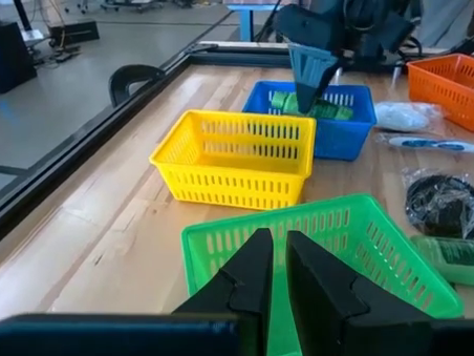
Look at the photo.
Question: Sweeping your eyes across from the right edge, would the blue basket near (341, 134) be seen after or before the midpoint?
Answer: Before

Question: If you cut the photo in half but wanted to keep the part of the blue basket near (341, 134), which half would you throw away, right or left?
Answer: Left

